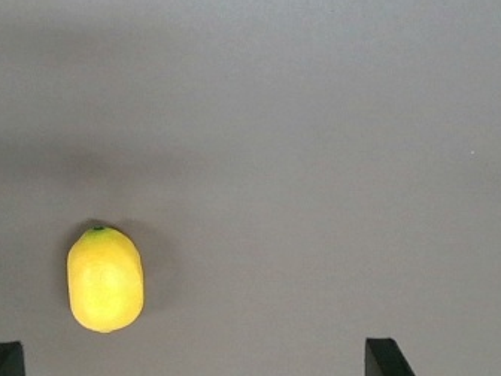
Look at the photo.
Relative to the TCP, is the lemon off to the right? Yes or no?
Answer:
No.
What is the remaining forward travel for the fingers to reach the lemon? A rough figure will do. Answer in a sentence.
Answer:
I'd say 28 cm.
